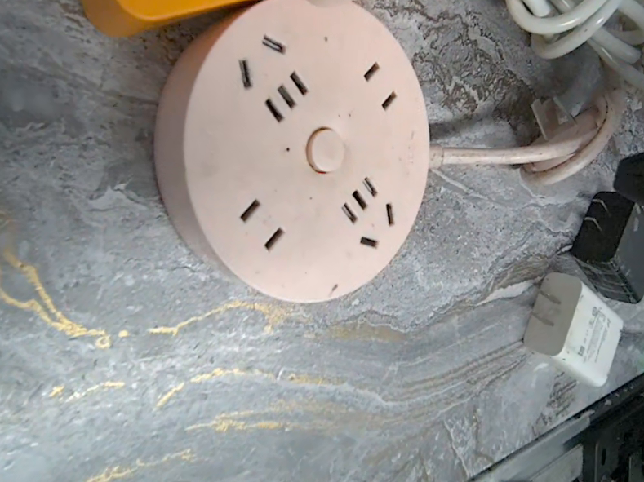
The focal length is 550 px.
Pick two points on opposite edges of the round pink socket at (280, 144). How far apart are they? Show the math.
Physical size ≈ 10.3 cm
Opposite edges: (156, 121), (427, 173)
Size in the image = √((427 − 156)² + (173 − 121)²) = 276 px
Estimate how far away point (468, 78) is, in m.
0.272
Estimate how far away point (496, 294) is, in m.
0.301
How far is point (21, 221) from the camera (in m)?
0.162
